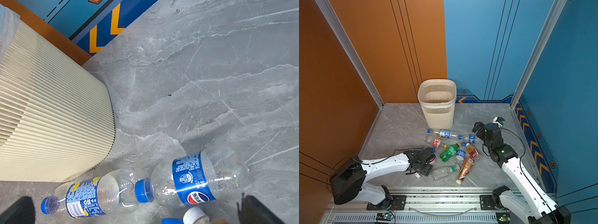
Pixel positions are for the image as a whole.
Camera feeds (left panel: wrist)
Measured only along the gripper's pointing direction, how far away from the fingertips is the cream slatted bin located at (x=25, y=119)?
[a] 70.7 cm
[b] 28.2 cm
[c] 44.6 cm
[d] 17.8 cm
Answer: [d] 17.8 cm
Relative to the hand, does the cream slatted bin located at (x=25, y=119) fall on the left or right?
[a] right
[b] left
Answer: [b] left
